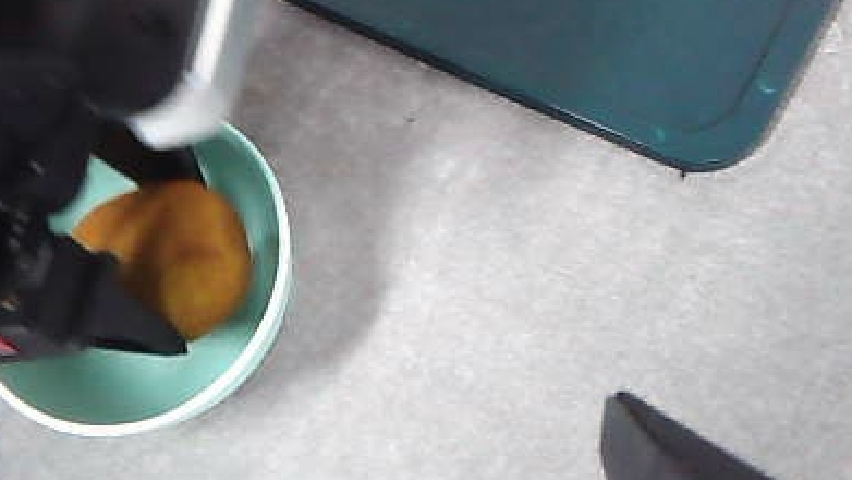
### Should you shift left or right to be lined up with the bowl @ column 90, row 391?
(A) left
(B) right
(A) left

